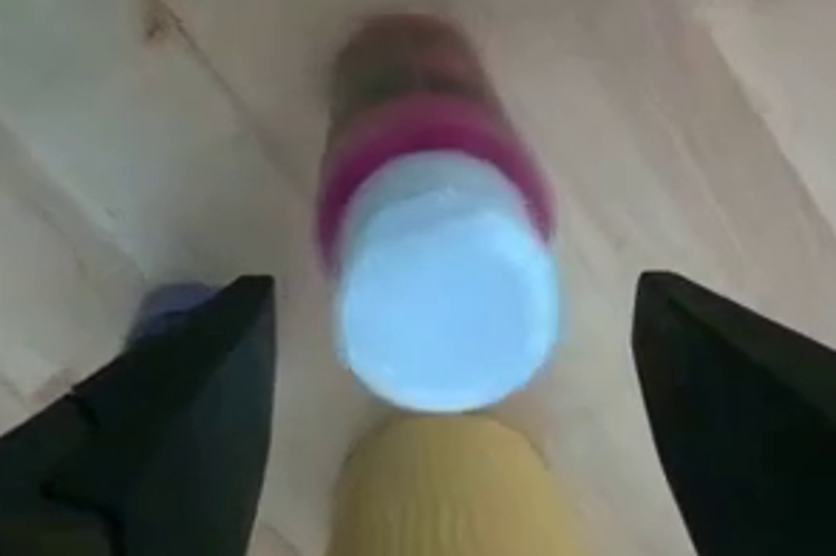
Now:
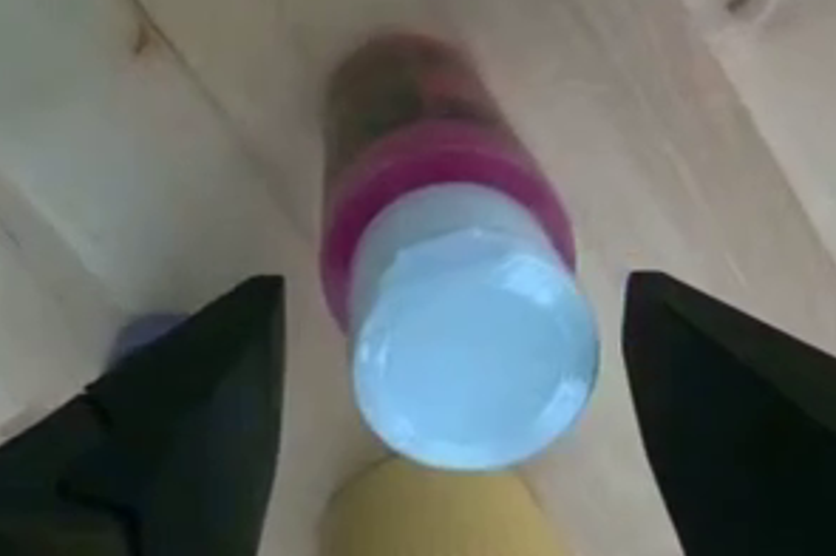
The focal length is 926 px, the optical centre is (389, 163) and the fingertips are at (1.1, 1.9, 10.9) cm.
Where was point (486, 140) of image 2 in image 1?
[467, 112]
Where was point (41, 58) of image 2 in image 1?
[60, 44]
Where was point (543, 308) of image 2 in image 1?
[516, 265]
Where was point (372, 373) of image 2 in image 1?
[354, 323]
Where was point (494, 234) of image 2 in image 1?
[465, 194]
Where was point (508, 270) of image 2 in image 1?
[481, 228]
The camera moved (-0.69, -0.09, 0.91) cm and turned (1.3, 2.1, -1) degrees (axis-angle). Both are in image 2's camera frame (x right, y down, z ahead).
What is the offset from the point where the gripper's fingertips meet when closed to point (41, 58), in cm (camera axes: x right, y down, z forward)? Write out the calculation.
Same point in image 1: (60, 44)
Lens distortion: small
With the camera's turn undone = (60, 44) rotated by (-1.3, -2.1, 1) degrees = (24, 58)
Disparity in x = 24 - 41 = -17 px
Pixels from centre = 24 - 389 = -365 px
Depth = (focal length * move right - pixels from centre * move ahead) / disparity = (926 * (-0.69) - (-365) * 0.91) / (-17) = (-638.94 - (-332.15)) / (-17) = -306.79 / (-17) = 18.0 cm
Right of the camera = (x - centre x) * depth / focal length = (41 - 389) * 18.0 / 926 = -6.8 cm
Down from the camera = (y - centre y) * depth / focal length = (58 - 163) * 18.0 / 926 = -2.0 cm
From the fingertips = (right, down, depth) - fingertips = (-6.8, -2.0, 18.0) - (1.1, 1.9, 10.9) = (-7.9, -3.9, 7.1) cm
Is that point where the fingertips would close? no
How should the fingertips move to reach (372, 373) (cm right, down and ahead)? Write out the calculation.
Same point in image 1: (354, 323)
Lens distortion: small
With the camera's turn undone = (354, 323) rotated by (-1.3, -2.1, 1) degrees = (317, 344)
Disparity in x = 317 - 372 = -55 px
Pixels from centre = 317 - 389 = -72 px
Depth = (focal length * move right - pixels from centre * move ahead) / disparity = (926 * (-0.69) - (-72) * 0.91) / (-55) = (-638.94 - (-65.52)) / (-55) = -573.42 / (-55) = 10.4 cm
Right of the camera = (x - centre x) * depth / focal length = (372 - 389) * 10.4 / 926 = -0.2 cm
Down from the camera = (y - centre y) * depth / focal length = (373 - 163) * 10.4 / 926 = 2.4 cm
From the fingertips = (right, down, depth) - fingertips = (-0.2, 2.4, 10.4) - (1.1, 1.9, 10.9) = (-1.3, 0.5, -0.5) cm
Is that point where the fingertips would close? yes
